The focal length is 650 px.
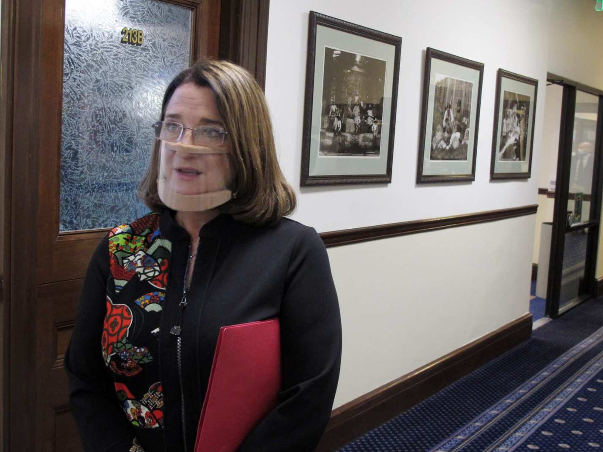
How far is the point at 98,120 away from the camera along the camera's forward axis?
2087 mm

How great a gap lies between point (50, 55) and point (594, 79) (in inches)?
226

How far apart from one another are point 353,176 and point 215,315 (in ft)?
6.33

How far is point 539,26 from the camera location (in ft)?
16.2

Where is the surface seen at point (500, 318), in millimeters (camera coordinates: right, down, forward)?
(1486, 691, 4831)

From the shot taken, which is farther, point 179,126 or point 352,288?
point 352,288

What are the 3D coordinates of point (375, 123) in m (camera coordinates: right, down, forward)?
(0.36, -0.50, 3.17)

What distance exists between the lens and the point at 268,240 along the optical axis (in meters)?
1.28

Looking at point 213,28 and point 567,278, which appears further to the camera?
point 567,278

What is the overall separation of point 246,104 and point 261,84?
1213mm

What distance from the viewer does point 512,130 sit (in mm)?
4689

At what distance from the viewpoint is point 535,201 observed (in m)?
5.32

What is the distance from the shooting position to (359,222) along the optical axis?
3.17 meters

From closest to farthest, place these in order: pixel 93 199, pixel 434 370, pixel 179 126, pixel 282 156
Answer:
pixel 179 126 < pixel 93 199 < pixel 282 156 < pixel 434 370

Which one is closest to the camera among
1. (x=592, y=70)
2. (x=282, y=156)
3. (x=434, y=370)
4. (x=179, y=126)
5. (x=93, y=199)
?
(x=179, y=126)

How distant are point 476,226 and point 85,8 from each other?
3.07 m

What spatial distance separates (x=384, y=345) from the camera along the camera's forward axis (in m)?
3.50

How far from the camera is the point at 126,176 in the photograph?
7.25 feet

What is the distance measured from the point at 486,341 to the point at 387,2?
8.28ft

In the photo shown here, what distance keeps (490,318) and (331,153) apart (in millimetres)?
2379

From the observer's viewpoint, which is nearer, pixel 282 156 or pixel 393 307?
pixel 282 156

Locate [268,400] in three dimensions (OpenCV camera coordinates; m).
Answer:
(-0.07, 0.34, 1.26)

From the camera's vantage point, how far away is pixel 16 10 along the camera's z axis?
175cm
